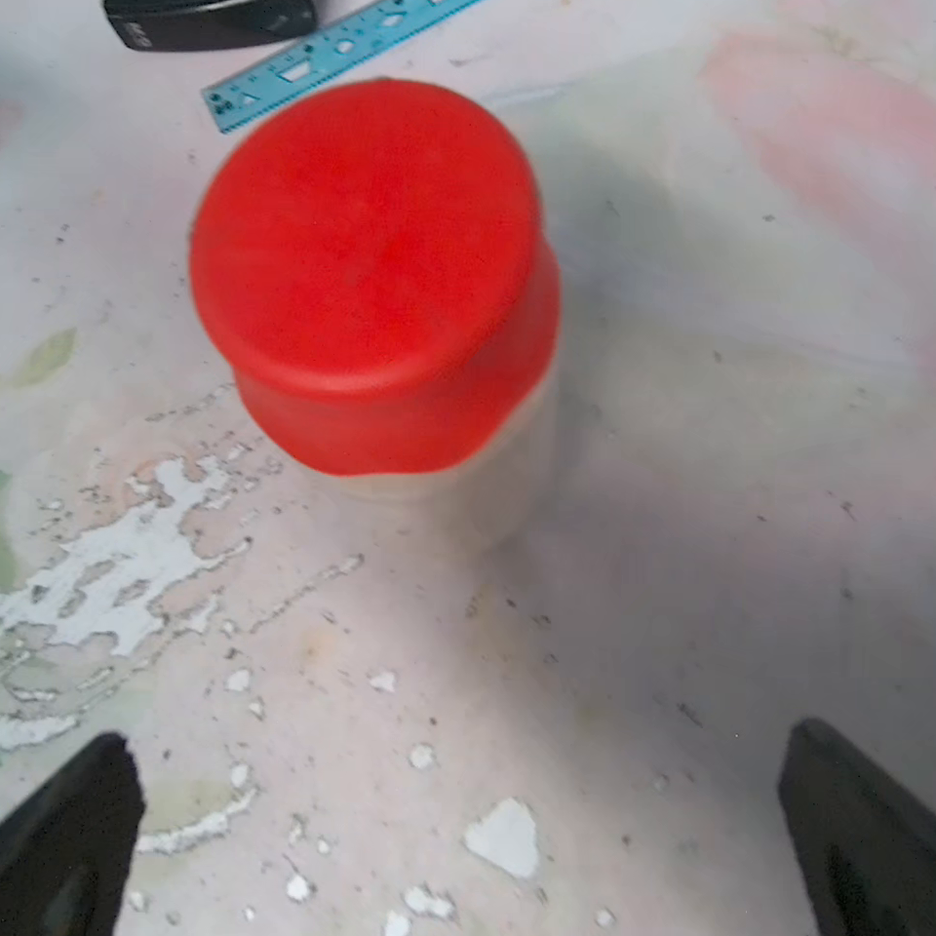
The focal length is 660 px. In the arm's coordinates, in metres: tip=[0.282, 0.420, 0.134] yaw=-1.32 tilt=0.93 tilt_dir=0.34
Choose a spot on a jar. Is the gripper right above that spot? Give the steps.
Jar: pixel (369, 249)
Spot straight below the gripper: (490, 741)
Error right in the image ≈ -0.012 m
Error up in the image ≈ 0.070 m
Image right, in the arm's axes = (cos(yaw), sin(yaw)) = (cos(-1.32), sin(-1.32)) = (0.248, -0.969)
Image up, in the arm's axes = (-sin(yaw), cos(yaw)) = (0.969, 0.248)
Move = error right * image right + error up * image up = -0.012 * (0.248, -0.969) + 0.070 * (0.969, 0.248) = (0.065, 0.029) m
New position = tip + move = (0.282, 0.420) + (0.065, 0.029) = (0.347, 0.449) m
Length of the move = sqrt(0.065^2 + 0.029^2) = 0.071 m
Lined up (within 0.02 m)? 0.071 >= 0.02, so no
